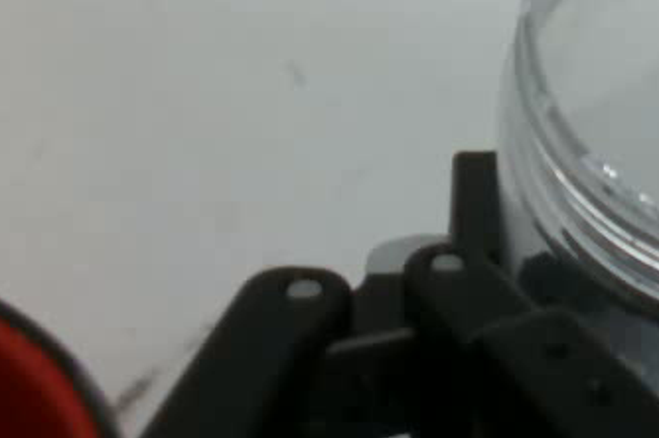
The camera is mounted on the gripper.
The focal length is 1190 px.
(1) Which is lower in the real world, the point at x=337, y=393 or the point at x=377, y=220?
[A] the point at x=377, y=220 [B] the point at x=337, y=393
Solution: [A]
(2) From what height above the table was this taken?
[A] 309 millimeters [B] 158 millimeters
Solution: [A]
